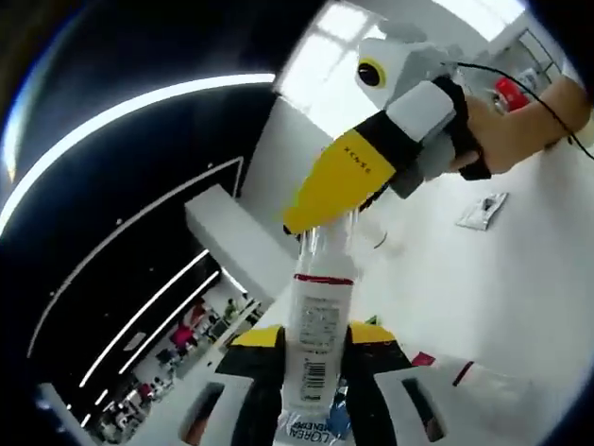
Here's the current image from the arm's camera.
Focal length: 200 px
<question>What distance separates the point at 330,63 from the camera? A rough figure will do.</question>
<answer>1.8 metres.</answer>
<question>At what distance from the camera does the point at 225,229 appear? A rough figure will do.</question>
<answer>2.8 metres.</answer>
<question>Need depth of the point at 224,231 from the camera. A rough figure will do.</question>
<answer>2.8 metres.</answer>
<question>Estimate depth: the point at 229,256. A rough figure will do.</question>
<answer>2.7 metres.</answer>
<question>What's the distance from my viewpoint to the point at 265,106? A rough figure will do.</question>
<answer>2.6 metres.</answer>
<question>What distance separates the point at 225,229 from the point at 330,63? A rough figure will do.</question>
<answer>2.7 metres.</answer>
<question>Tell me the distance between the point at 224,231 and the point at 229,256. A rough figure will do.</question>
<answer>0.4 metres.</answer>
